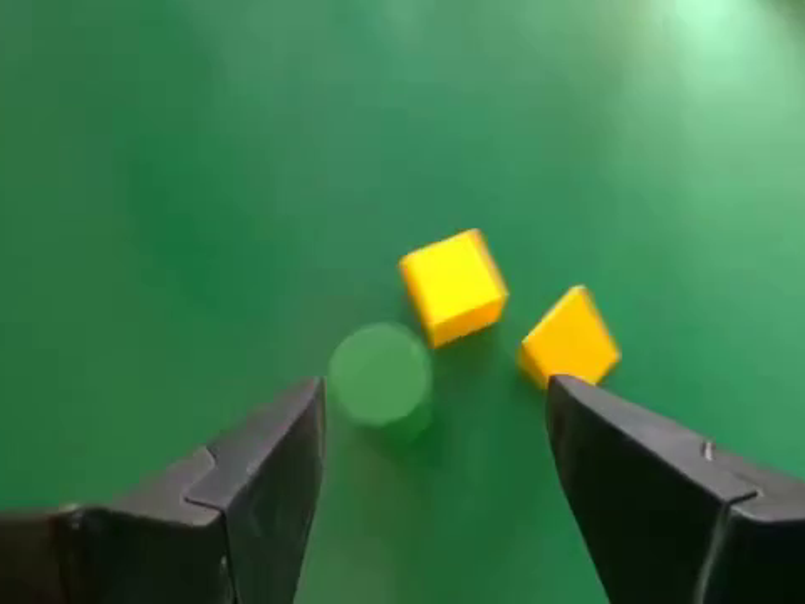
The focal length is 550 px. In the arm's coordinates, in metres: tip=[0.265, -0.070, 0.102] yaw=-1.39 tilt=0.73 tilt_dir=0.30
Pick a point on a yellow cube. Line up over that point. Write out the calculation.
Yellow cube: pixel (450, 270)
Going straight down, the gripper lands at: (449, 455)
Error right in the picture ≈ 0.002 m
Error up in the picture ≈ 0.063 m
Picture right, in the arm's axes = (cos(yaw), sin(yaw)) = (cos(-1.39), sin(-1.39)) = (0.180, -0.984)
Picture up, in the arm's axes = (-sin(yaw), cos(yaw)) = (0.984, 0.180)
Move = error right * picture right + error up * picture up = 0.002 * (0.180, -0.984) + 0.063 * (0.984, 0.180) = (0.062, 0.009) m
New position = tip + move = (0.265, -0.070) + (0.062, 0.009) = (0.327, -0.061) m
Length of the move = sqrt(0.062^2 + 0.009^2) = 0.063 m
Already lined up (within 0.02 m)? 0.063 >= 0.02, so no
